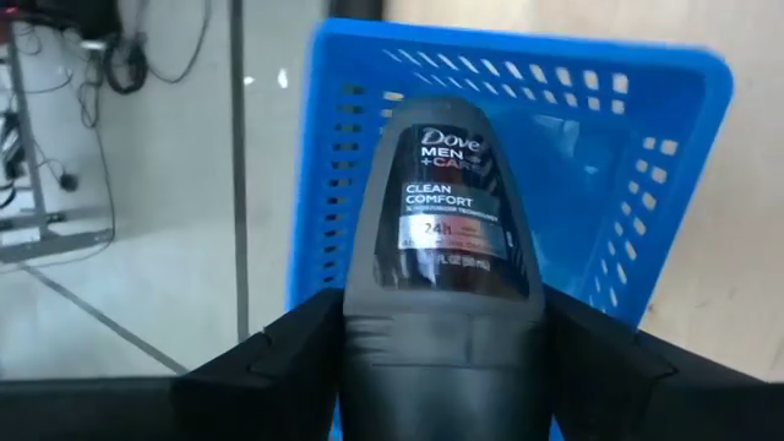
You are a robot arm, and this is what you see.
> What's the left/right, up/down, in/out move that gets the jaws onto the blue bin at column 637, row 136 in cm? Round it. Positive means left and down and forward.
-6, -4, 3
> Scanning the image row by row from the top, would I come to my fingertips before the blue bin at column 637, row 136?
no
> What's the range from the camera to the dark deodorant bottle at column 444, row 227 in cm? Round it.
9
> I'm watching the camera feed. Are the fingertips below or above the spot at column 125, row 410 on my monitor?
above
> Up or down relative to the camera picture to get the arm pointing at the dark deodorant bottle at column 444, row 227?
up
